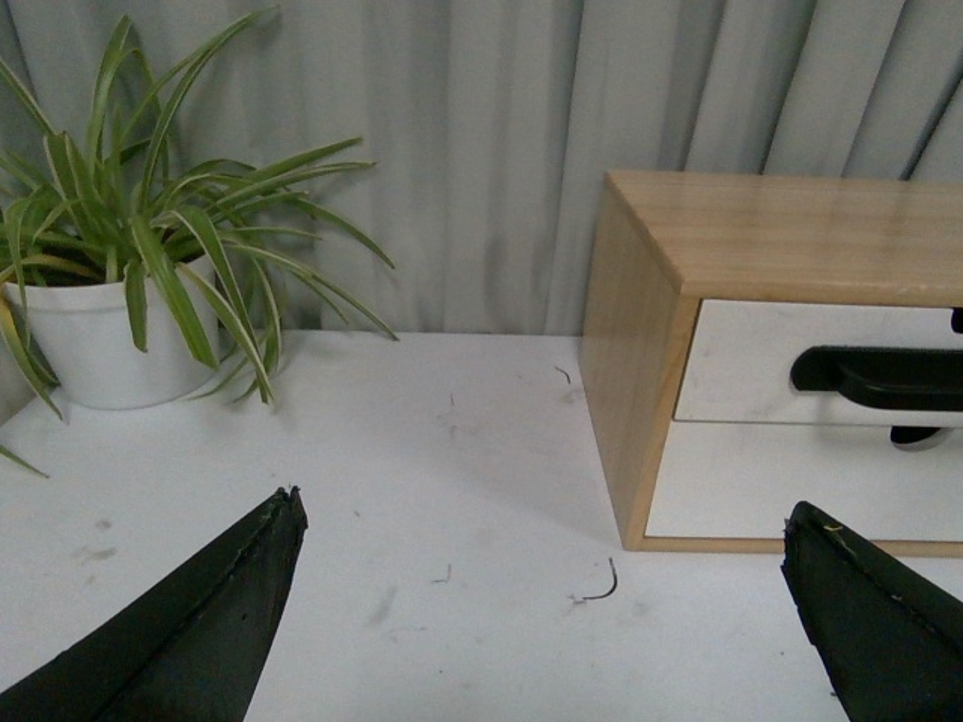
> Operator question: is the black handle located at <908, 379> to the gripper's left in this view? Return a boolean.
false
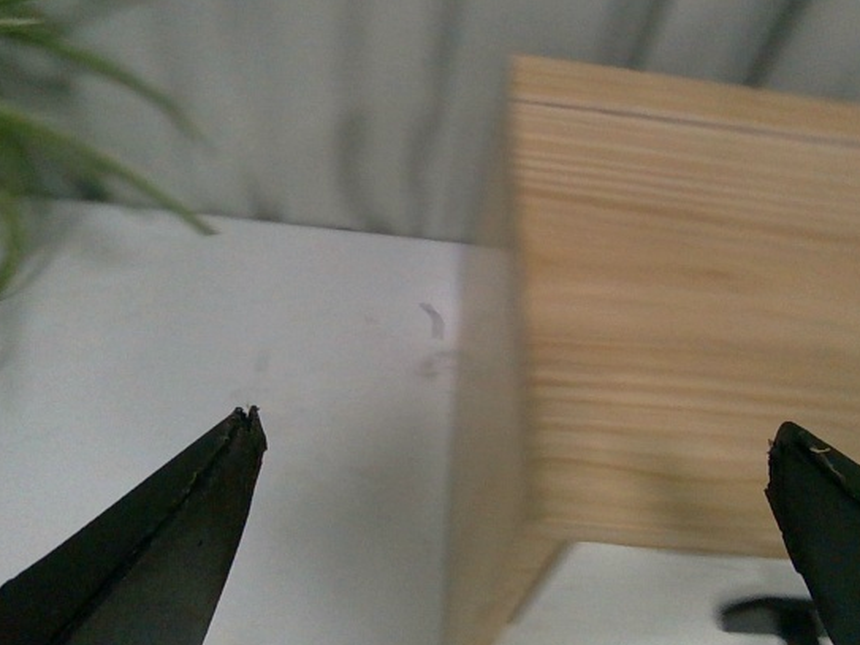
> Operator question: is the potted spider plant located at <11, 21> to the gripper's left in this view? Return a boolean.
true
